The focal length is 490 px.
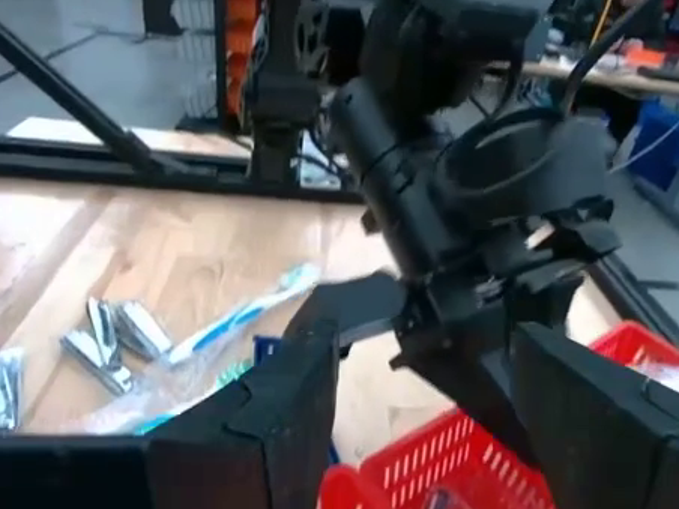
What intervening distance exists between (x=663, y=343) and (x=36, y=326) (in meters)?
0.477

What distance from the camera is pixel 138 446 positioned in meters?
0.036

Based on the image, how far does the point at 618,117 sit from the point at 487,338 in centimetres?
260.9

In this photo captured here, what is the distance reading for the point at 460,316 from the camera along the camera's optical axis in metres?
0.190

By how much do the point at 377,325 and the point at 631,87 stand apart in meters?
2.241

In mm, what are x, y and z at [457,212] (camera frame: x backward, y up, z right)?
(-200, 17, 49)

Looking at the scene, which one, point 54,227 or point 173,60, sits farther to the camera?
point 173,60

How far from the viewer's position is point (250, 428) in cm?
6.1

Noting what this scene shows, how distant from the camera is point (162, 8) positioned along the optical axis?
376.3 cm

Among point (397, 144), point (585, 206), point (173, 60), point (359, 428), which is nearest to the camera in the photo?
point (585, 206)

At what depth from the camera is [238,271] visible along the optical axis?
1.536 feet

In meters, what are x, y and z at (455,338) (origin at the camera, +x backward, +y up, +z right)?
(-0.194, -0.034, 0.047)

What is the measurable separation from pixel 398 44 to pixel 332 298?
4.32 inches

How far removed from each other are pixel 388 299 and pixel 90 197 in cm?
47.4

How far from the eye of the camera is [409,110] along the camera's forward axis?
222 millimetres

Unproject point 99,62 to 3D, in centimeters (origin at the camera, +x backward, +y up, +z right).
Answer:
(-347.2, 131.9, -163.5)

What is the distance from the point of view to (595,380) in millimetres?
71

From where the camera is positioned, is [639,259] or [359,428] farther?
[639,259]

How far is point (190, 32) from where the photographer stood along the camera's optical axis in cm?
244.4

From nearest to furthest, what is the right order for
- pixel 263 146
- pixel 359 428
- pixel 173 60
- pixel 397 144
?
pixel 397 144 < pixel 359 428 < pixel 263 146 < pixel 173 60

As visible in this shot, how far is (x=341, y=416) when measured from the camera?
0.343 metres

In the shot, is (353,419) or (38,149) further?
(38,149)

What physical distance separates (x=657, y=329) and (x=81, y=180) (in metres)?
0.620
